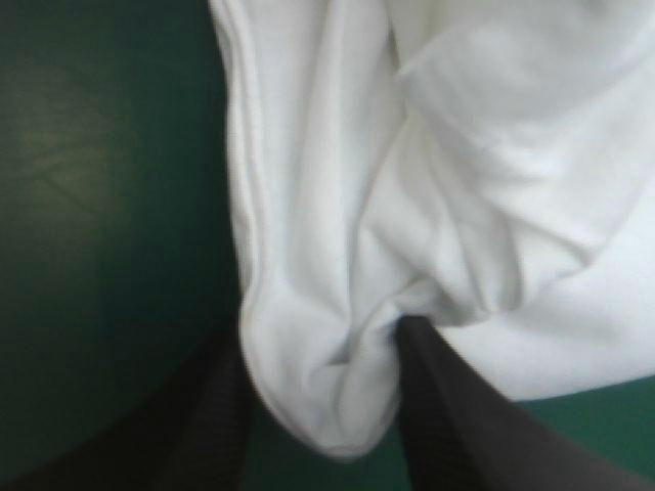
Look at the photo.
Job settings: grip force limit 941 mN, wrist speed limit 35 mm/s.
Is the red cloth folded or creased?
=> It's creased and folded, but it's white.
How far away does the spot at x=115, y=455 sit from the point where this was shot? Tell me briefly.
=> I'd estimate 6.5 cm.
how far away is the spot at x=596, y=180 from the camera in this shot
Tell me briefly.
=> Looks like 10.3 cm.
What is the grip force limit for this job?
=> The grip force limit is 941 mN.
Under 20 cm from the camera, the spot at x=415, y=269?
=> yes
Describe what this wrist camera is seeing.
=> A piece of white fabric, creased and folded over itself, fills much of the view. Dark, blurry shapes that are probably the gripper's fingers show at the bottom edge. Behind the fabric is a dark green background.
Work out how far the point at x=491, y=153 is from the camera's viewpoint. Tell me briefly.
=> The depth is 9.7 cm.
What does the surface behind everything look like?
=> Plain and dark green.
